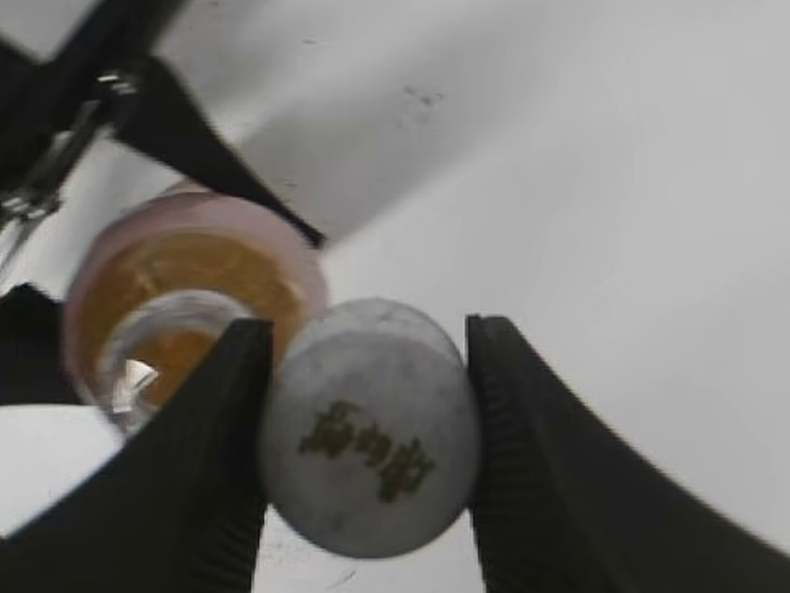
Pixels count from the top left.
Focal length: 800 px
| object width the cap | 1.1 inches |
